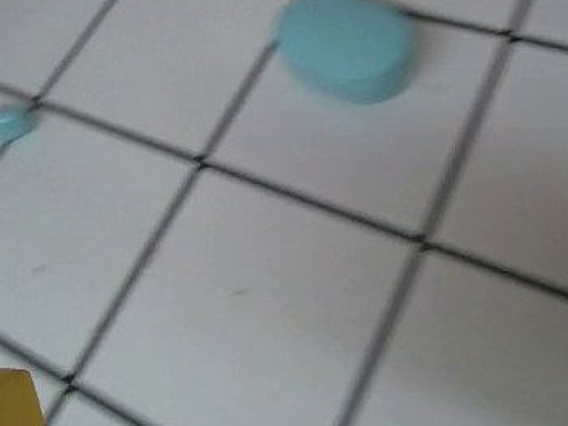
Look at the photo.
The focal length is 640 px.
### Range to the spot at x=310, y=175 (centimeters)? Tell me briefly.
In camera coordinates, the spot at x=310, y=175 has a depth of 25.7 centimeters.

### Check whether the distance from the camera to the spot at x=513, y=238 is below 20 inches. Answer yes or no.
yes

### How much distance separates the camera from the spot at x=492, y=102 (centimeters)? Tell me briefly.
The camera sees the spot at x=492, y=102 at a depth of 25.0 centimeters.

